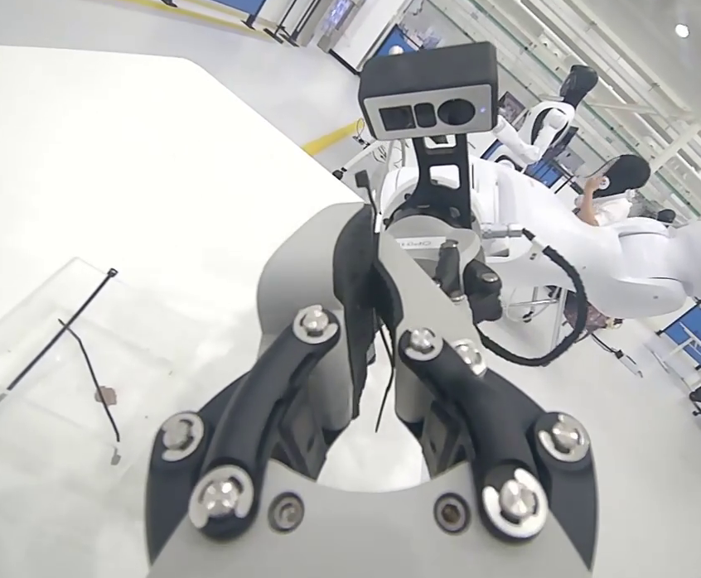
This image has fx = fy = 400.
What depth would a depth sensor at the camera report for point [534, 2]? roughly 4.206 meters
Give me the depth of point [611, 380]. roughly 3.144 meters
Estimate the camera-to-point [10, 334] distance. roughly 0.231 meters
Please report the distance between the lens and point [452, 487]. roughly 0.067 meters
